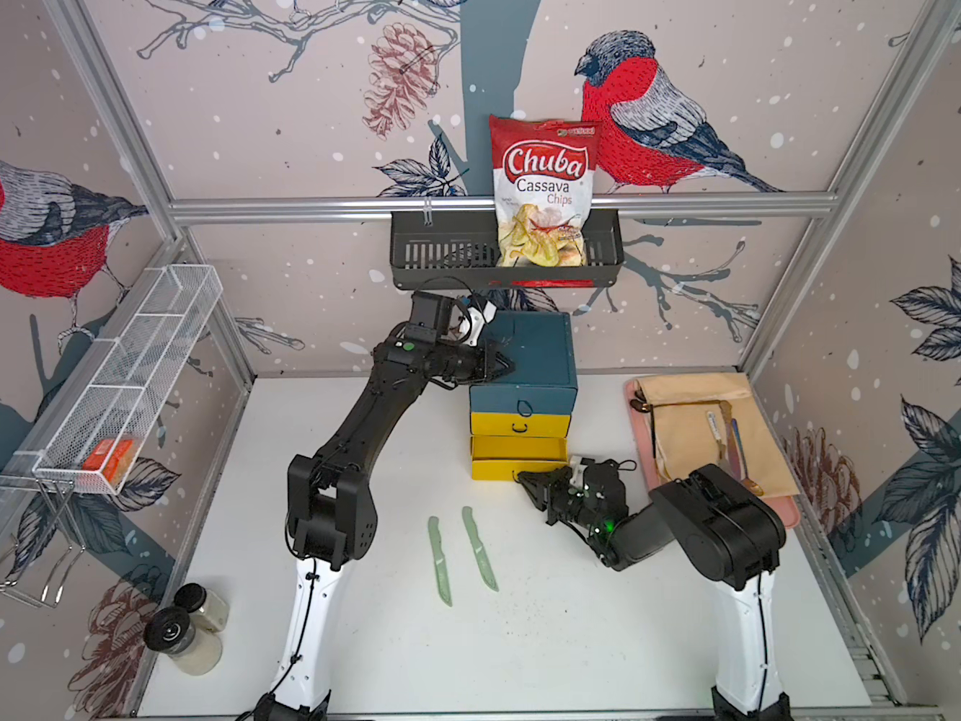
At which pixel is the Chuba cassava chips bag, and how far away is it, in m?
(544, 171), 0.835 m
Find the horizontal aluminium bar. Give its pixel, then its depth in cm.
(718, 207), 94.6 cm
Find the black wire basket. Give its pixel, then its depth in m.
(430, 249), 0.958 m
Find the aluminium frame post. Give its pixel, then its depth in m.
(145, 169), 0.874 m
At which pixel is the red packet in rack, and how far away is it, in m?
(112, 456), 0.652 m
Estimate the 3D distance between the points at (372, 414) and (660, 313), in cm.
80.3
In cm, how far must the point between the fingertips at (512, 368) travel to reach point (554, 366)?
7.6
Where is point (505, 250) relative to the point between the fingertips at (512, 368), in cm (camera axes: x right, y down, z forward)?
-1.4, -19.9, -3.4
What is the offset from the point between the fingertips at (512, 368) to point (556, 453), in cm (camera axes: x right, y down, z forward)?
10.3, 16.1, 14.3
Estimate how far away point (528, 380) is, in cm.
91.1
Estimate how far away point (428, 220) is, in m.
0.933
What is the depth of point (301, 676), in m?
0.641
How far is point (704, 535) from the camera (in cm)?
57.1
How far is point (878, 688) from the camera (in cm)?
81.7
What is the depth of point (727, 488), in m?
0.621
